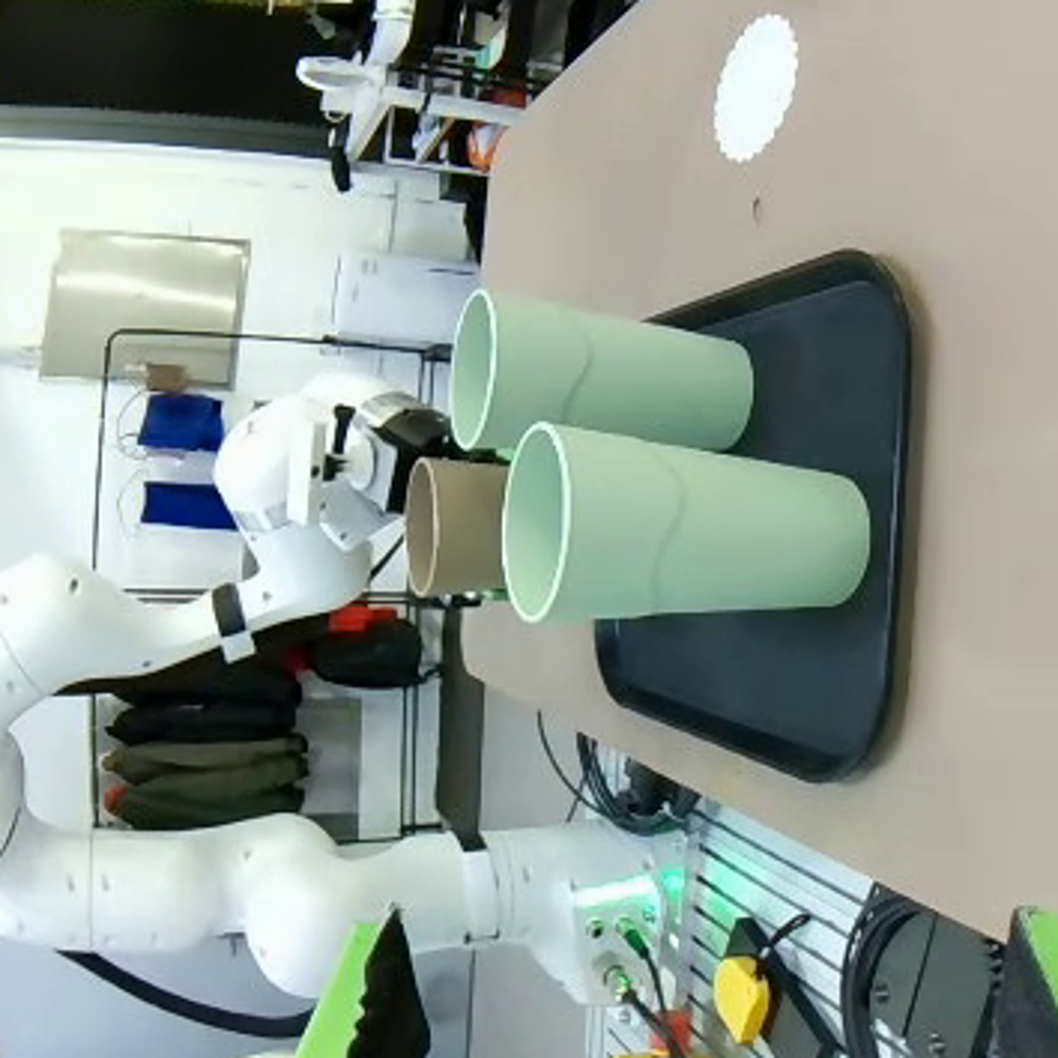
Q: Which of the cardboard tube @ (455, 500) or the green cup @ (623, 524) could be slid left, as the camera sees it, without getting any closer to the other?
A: the cardboard tube
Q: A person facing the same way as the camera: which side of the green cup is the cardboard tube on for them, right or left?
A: left
